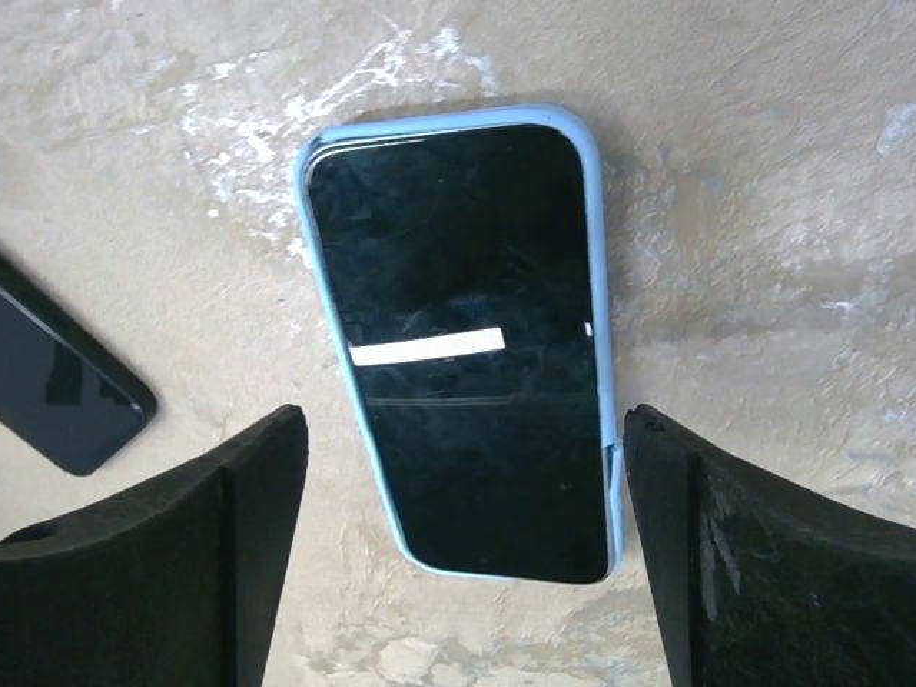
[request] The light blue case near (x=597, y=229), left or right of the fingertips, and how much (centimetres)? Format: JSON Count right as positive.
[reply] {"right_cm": 3.0}
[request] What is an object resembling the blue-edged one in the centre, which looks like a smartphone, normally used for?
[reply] It is normally used for making calls, sending messages and running applications.
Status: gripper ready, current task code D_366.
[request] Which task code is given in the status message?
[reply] The current task code is D_366.
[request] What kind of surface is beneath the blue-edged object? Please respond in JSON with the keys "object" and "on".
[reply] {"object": "blue-edged object", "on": "rough, greyish-beige surface"}
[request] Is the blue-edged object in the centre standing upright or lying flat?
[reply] Lying flat.
